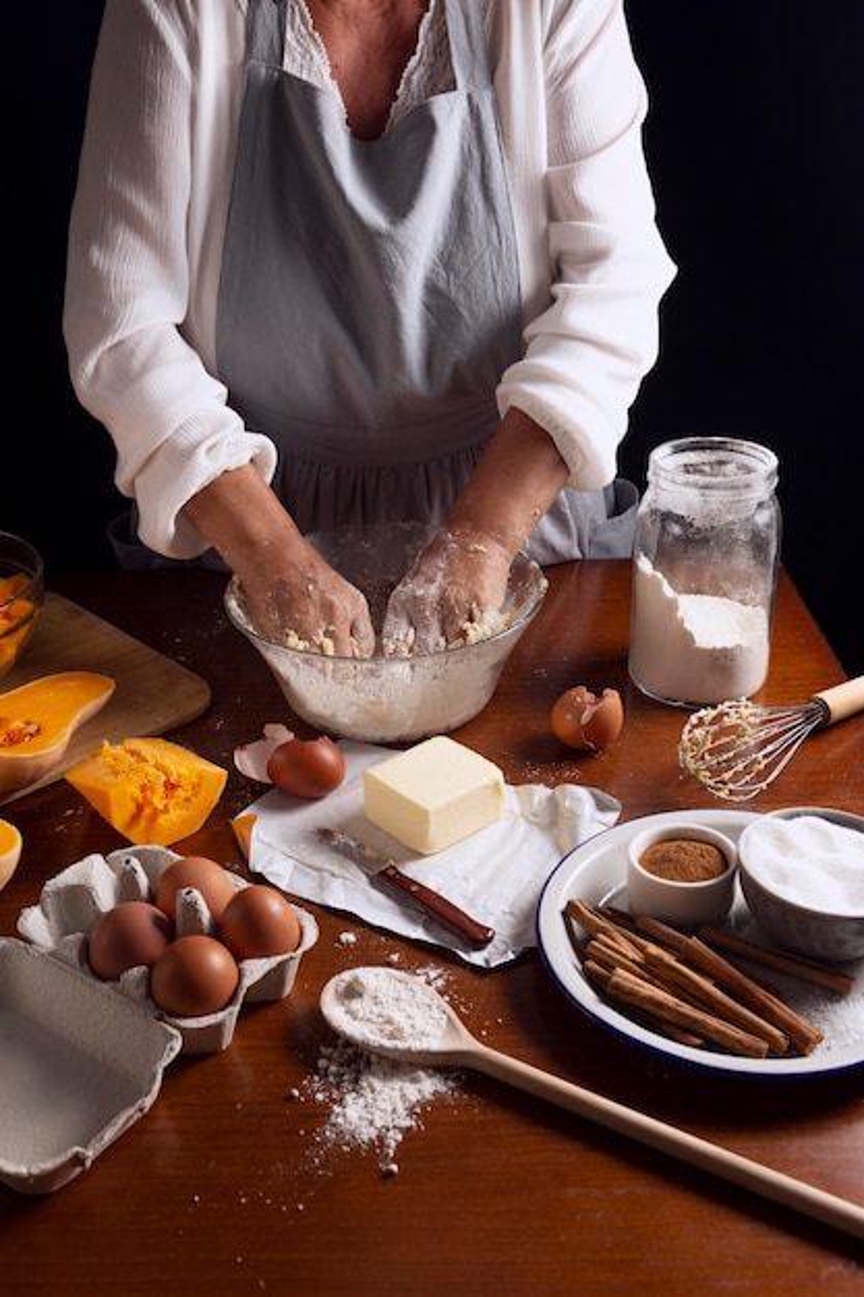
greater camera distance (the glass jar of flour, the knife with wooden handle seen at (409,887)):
the glass jar of flour
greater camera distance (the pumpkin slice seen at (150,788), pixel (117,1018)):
the pumpkin slice seen at (150,788)
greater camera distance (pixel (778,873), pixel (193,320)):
pixel (193,320)
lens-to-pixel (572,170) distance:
1.63 m
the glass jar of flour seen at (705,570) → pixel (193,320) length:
0.43 m
